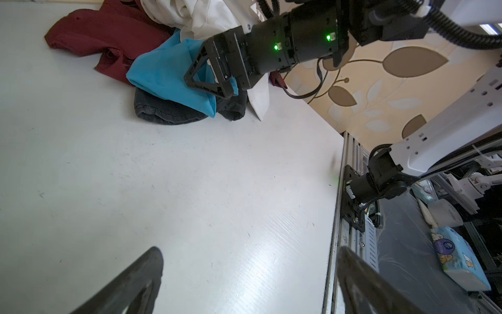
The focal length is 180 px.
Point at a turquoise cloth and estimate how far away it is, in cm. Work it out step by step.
Location: (157, 70)
Endpoints: (168, 99), (193, 39)
Apparent size = √((193 - 168)² + (99 - 39)²) = 65 px
Real size ≈ 10.2 cm
Depth = focal length · real size / apparent size = 180 · 10.2 / 65 = 28.2 cm
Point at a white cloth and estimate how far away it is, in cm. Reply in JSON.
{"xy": [203, 17], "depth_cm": 31.9}
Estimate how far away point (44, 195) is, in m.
0.19
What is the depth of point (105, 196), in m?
0.22
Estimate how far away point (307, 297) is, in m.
0.28
